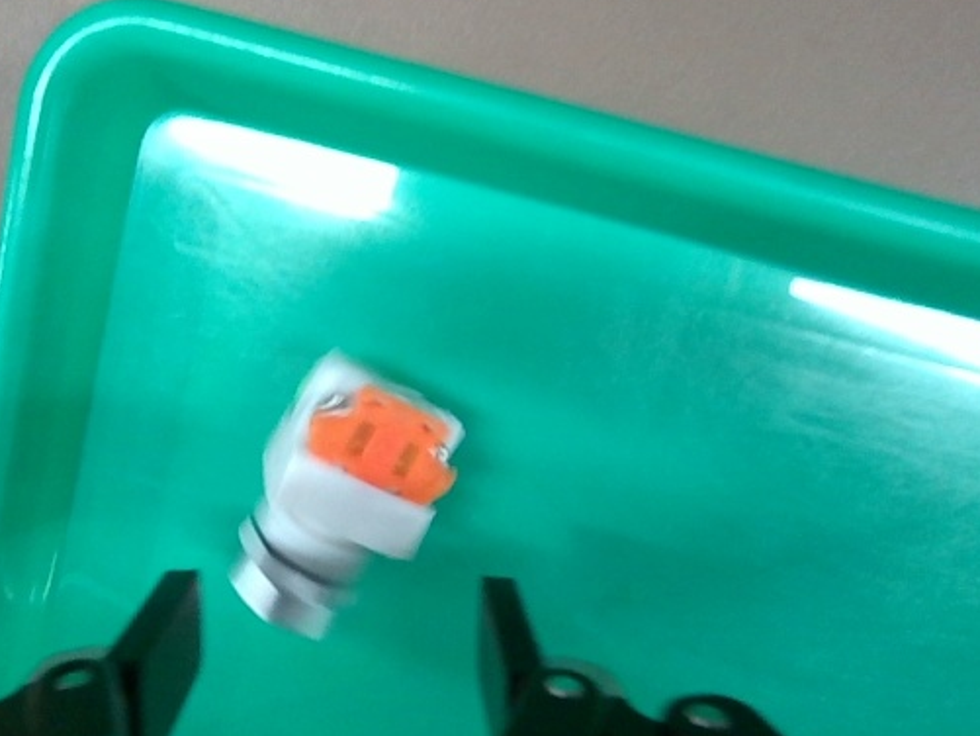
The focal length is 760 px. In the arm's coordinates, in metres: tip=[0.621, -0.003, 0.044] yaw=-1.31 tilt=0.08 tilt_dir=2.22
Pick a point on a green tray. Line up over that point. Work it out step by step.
Green tray: at (716, 361)
Where the gripper would land: (347, 607)
Gap right in the picture ≈ 0.093 m
Gap up in the picture ≈ 0.055 m
Picture right, in the arm's axes = (cos(yaw), sin(yaw)) = (cos(-1.31), sin(-1.31)) = (0.258, -0.966)
Picture up, in the arm's axes = (-sin(yaw), cos(yaw)) = (0.966, 0.258)
Move = gap right × picture right + gap up × picture up = 0.093 × (0.258, -0.966) + 0.055 × (0.966, 0.258) = (0.077, -0.076) m
New position = tip + move = (0.621, -0.003) + (0.077, -0.076) = (0.698, -0.079) m
Length of the move = √(0.077² + (-0.076)²) = 0.108 m
Lined up already (within 0.02 m)? 0.108 ≥ 0.02, so no
